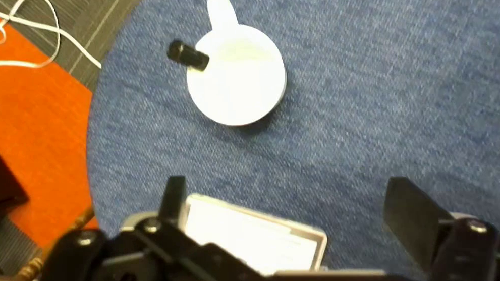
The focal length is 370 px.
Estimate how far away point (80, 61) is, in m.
1.159
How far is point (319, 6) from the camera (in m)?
0.408
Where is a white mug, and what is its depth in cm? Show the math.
Pixel: (237, 87)
Edges: (199, 40), (271, 110)
Span in the image = √((271 - 199)² + (110 - 40)²) = 100 px
Real span ≈ 8.9 cm
Distance = focal length · real span / span in the image = 370 · 8.9 / 100 = 32.9 cm
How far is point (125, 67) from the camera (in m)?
0.464
